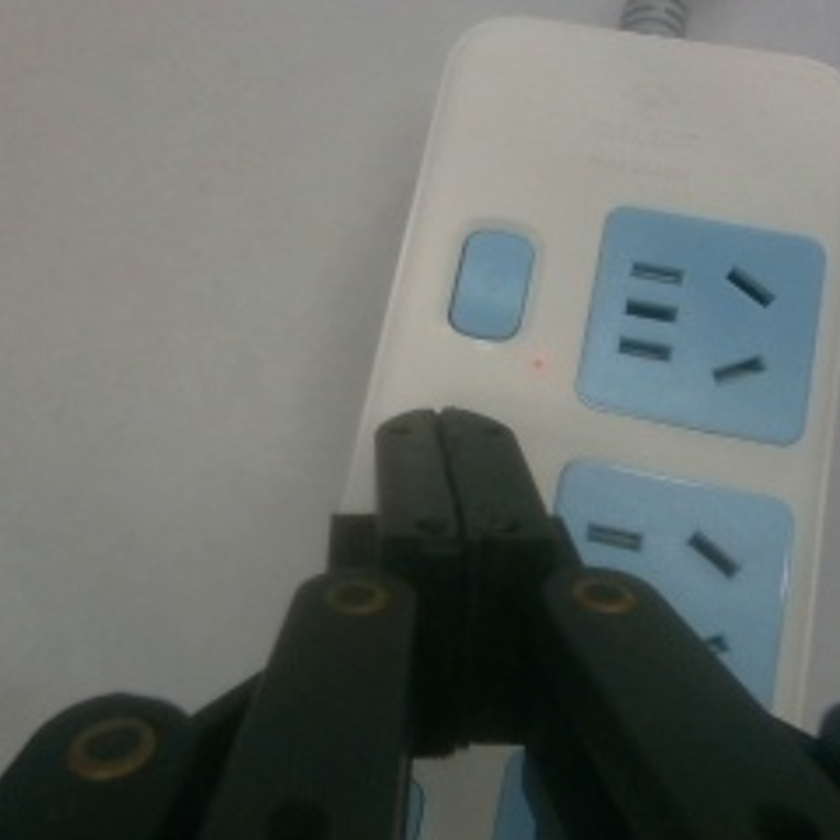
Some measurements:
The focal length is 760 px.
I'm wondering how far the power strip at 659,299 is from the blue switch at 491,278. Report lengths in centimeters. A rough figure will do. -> 3 centimeters.
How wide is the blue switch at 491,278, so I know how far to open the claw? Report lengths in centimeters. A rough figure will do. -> 1 centimeter.
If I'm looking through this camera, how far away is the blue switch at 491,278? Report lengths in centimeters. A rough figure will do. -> 12 centimeters.
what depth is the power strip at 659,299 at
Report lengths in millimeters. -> 119 millimeters.
